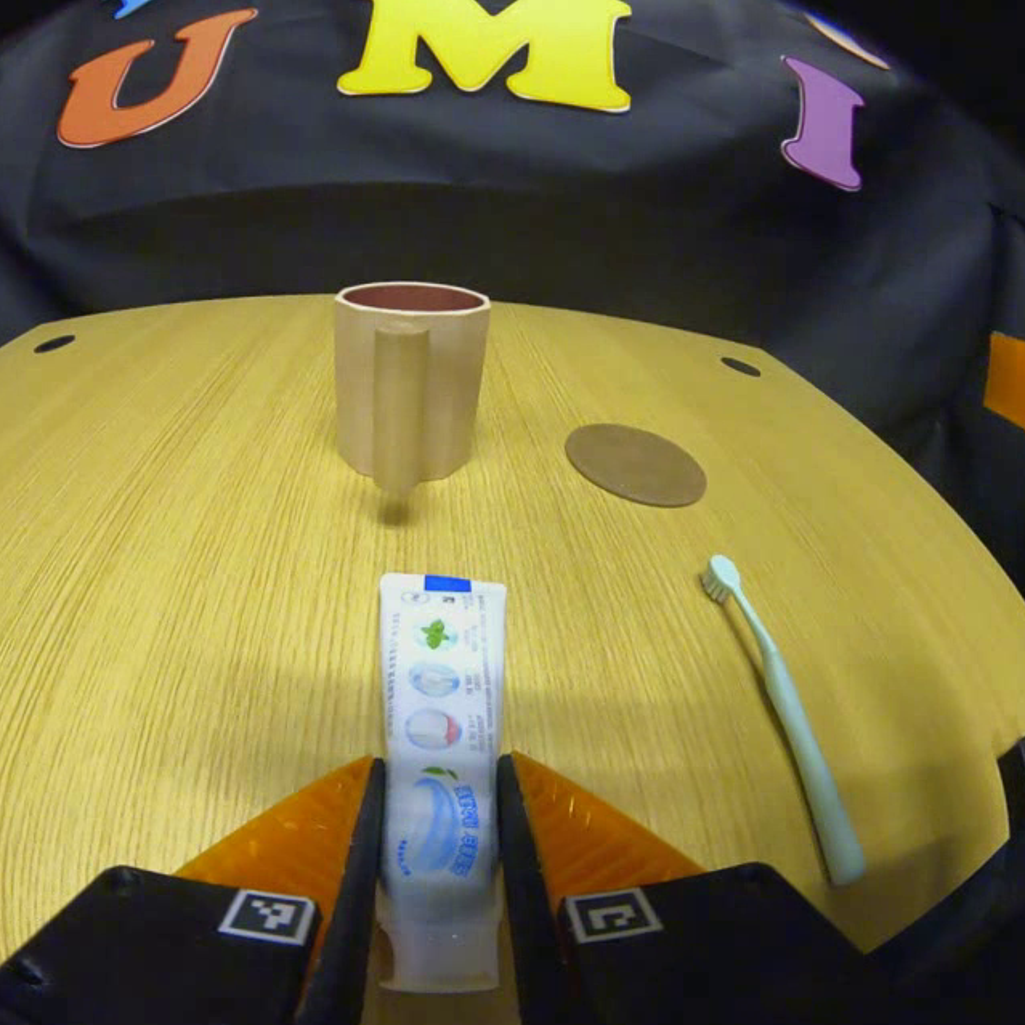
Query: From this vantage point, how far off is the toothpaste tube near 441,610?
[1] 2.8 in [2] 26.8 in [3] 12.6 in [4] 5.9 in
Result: [4] 5.9 in
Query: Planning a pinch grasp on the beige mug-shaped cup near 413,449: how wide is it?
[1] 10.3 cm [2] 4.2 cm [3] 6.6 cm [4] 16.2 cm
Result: [3] 6.6 cm
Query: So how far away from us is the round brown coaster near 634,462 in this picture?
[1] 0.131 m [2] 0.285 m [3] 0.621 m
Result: [2] 0.285 m
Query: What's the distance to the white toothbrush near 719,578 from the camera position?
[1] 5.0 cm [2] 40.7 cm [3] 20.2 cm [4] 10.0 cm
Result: [3] 20.2 cm
